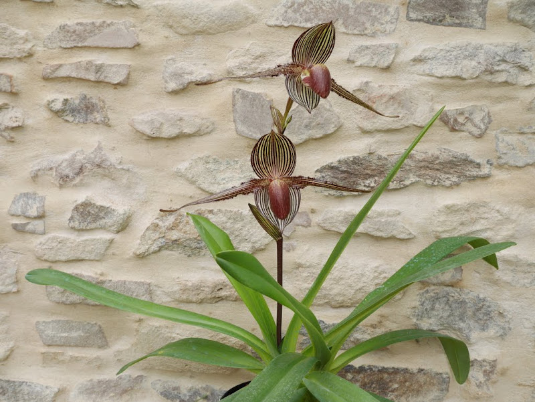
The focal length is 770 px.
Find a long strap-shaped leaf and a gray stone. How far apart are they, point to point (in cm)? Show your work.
Long strap-shaped leaf: pixel (142, 307), depth ≈ 96.1 cm
Gray stone: pixel (408, 172), depth ≈ 108.9 cm
Offset in the image plane ≈ 39.8 cm
Depth offset = 108.9 − 96.1 = 12.8 cm
Total distance = √(offset in the image plane² + depth offset²) = √(39.8² + 12.8²) = 41.8 cm
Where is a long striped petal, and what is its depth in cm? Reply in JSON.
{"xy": [229, 193], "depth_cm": 87.4}
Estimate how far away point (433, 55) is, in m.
1.068
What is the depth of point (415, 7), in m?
1.065
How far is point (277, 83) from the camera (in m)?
1.092
